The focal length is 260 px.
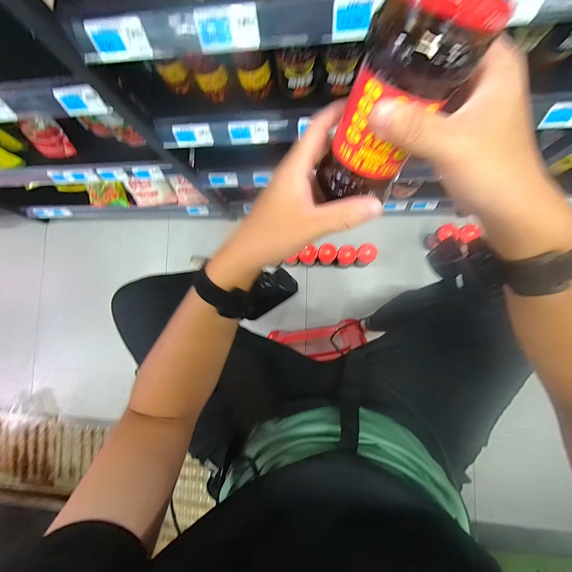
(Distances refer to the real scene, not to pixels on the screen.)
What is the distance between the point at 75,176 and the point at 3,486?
1467 millimetres

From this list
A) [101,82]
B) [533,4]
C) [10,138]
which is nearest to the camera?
[533,4]

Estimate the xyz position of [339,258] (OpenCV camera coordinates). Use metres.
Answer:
(0.187, -0.095, 0.911)

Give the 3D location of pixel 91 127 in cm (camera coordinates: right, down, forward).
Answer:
(-53.5, -43.5, 71.9)

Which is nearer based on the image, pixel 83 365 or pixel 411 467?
pixel 411 467

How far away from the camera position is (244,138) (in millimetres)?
549

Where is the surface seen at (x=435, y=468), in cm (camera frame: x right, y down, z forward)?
(19.7, 24.1, 34.6)

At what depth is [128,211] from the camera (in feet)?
3.638

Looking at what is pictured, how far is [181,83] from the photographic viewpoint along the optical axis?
51.6 centimetres

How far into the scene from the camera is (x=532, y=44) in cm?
42.0

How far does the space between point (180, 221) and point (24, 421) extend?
44.56 inches

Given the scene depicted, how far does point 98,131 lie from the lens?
0.708m

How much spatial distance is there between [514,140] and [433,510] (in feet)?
1.057

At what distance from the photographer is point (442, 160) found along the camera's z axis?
161mm

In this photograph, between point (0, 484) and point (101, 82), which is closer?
point (101, 82)

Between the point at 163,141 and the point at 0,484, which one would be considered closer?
the point at 163,141

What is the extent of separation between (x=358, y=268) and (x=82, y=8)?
914 millimetres

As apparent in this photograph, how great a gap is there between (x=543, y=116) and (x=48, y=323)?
70.85 inches

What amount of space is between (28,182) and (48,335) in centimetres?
67.8

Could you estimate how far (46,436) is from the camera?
3.853 feet

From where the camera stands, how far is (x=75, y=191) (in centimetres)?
104.4

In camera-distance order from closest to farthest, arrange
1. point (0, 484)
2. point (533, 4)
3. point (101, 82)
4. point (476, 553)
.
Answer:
1. point (476, 553)
2. point (533, 4)
3. point (101, 82)
4. point (0, 484)

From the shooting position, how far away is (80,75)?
0.399m
